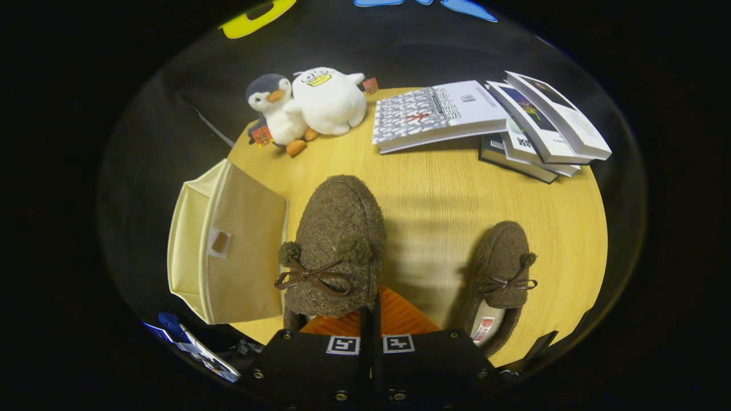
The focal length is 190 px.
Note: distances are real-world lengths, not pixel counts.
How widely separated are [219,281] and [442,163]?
0.401m

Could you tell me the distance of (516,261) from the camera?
0.539ft

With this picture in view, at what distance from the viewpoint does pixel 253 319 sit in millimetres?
192

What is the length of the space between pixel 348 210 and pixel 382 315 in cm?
8.1

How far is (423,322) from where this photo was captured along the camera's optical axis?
0.084 metres

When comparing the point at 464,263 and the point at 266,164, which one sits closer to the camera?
the point at 464,263

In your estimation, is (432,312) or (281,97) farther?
(281,97)

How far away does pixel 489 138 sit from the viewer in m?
0.261

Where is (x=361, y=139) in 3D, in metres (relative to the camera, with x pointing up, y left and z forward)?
(0.181, 0.021, 0.374)

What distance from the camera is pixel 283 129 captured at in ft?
1.119

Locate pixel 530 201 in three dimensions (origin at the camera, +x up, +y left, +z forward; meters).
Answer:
(0.022, -0.276, 0.238)

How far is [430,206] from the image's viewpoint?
0.931ft

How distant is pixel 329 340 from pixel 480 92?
43.6 centimetres

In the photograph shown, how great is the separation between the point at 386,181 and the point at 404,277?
0.184 meters

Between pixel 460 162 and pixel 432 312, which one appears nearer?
pixel 432 312

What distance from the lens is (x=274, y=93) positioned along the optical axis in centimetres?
26.1

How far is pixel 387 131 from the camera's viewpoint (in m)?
0.308
